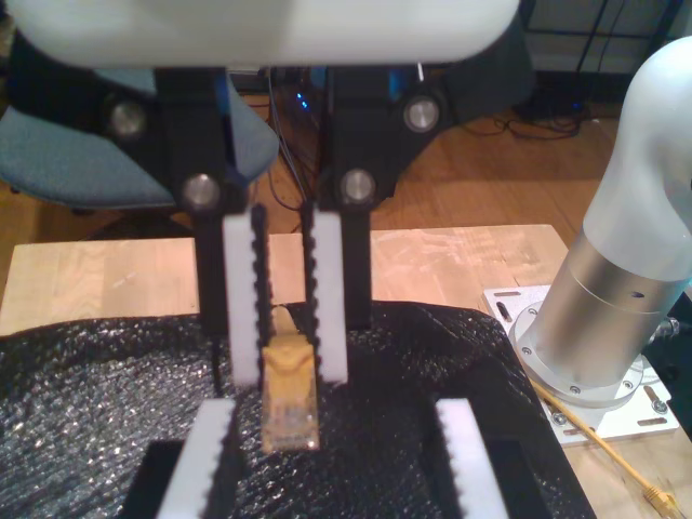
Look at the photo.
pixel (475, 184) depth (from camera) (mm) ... 2191
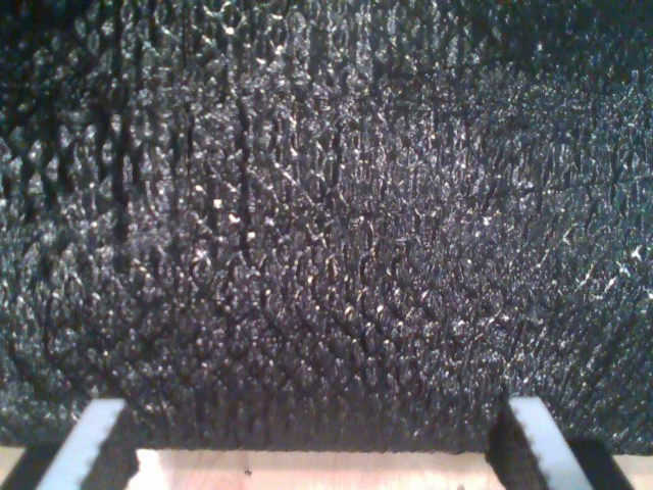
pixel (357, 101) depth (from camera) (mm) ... 247
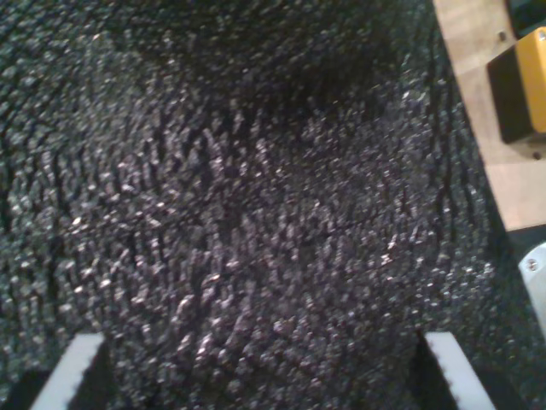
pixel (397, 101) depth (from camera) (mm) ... 297
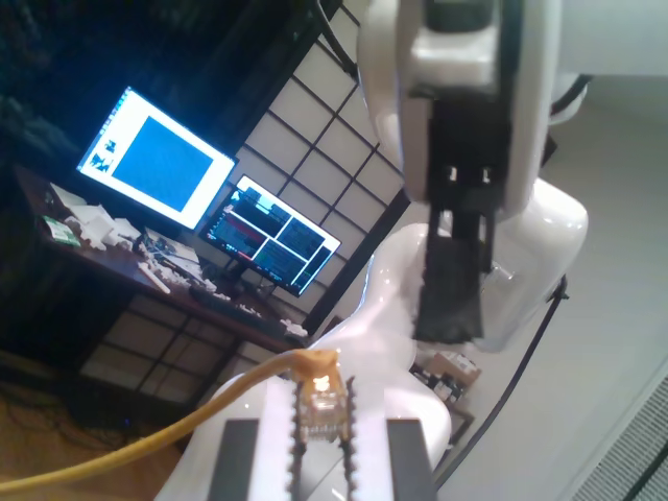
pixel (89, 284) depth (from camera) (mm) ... 2345
